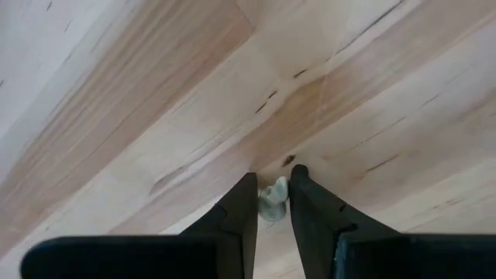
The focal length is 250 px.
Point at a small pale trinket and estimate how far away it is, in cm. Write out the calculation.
Position in the image: (272, 199)
Endpoints: (273, 184), (273, 222)
Apparent size = 222 - 184 = 38 px
True size ≈ 1.6 cm
Depth = focal length · true size / apparent size = 250 · 1.6 / 38 = 10.5 cm
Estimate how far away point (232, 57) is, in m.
0.089
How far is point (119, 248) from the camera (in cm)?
3.5
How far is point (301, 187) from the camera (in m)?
0.087
